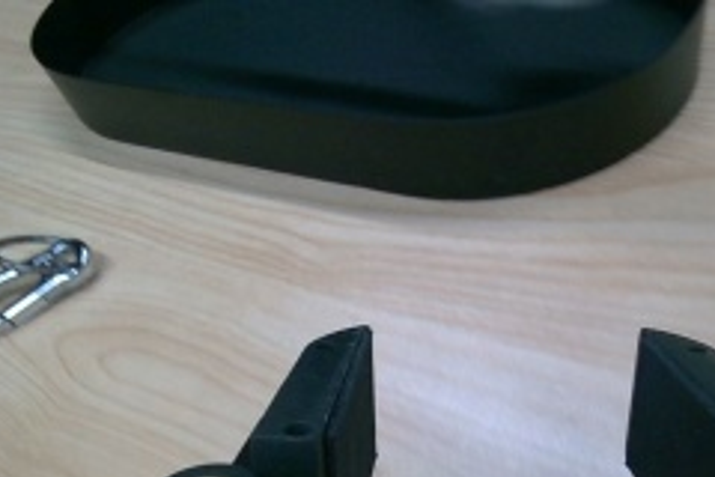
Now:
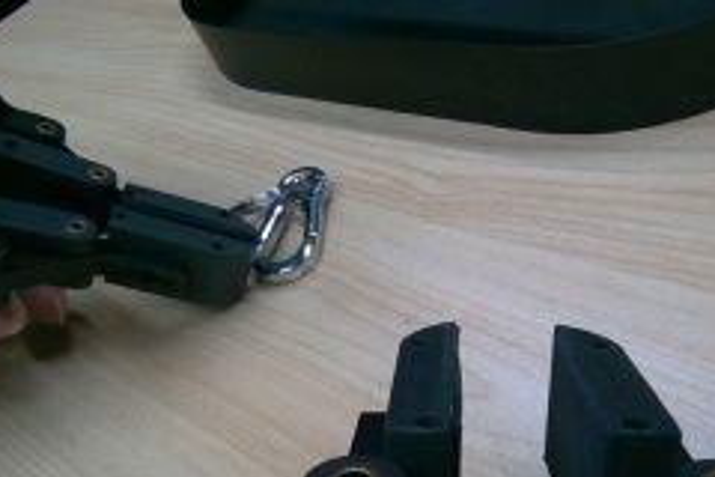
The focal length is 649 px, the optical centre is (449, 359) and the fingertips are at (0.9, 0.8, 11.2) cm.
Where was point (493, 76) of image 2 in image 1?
[371, 143]
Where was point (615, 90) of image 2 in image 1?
[490, 161]
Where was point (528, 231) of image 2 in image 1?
[412, 301]
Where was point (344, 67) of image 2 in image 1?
[216, 125]
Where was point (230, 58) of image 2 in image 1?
[90, 107]
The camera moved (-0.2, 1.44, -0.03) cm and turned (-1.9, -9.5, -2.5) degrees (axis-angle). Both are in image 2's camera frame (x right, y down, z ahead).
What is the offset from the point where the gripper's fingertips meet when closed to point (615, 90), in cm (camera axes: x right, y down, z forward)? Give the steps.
Same point in image 1: (490, 161)
Lens distortion: small
With the camera's turn undone = (490, 161) rotated by (1.9, 9.5, 2.5) degrees = (611, 136)
Shift in y = 136 − 90 = 46 px
Pixels from centre = 136 − 359 = -223 px
Depth = (focal length × move down − pixels from centre × move ahead) ÷ shift = (649 × 1.44 − (-223) × (-0.03)) ÷ 46 = (934.56 − 6.69) ÷ 46 = 927.87 ÷ 46 = 20.2 cm
Right of the camera = (x − centre x) × depth ÷ focal length = (615 − 449) × 20.2 ÷ 649 = 5.2 cm
Down from the camera = (y − centre y) × depth ÷ focal length = (90 − 359) × 20.2 ÷ 649 = -8.4 cm
Offset = (right, down, depth) − fingertips = (5.2, -8.4, 20.2) − (0.9, 0.8, 11.2) = (4.3, -9.2, 9.0) cm
Would the fingertips close on that exact spot? no
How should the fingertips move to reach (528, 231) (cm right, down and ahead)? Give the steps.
Same point in image 1: (412, 301)
Lens distortion: small
With the camera's turn undone = (412, 301) rotated by (1.9, 9.5, 2.5) degrees = (523, 280)
Shift in y = 280 − 231 = 49 px
Pixels from centre = 280 − 359 = -79 px
Depth = (focal length × move down − pixels from centre × move ahead) ÷ shift = (649 × 1.44 − (-79) × (-0.03)) ÷ 49 = (934.56 − 2.37) ÷ 49 = 932.19 ÷ 49 = 19.0 cm
Right of the camera = (x − centre x) × depth ÷ focal length = (528 − 449) × 19.0 ÷ 649 = 2.3 cm
Down from the camera = (y − centre y) × depth ÷ focal length = (231 − 359) × 19.0 ÷ 649 = -3.7 cm
Offset = (right, down, depth) − fingertips = (2.3, -3.7, 19.0) − (0.9, 0.8, 11.2) = (1.4, -4.5, 7.8) cm
Would the fingertips close on that exact spot? no
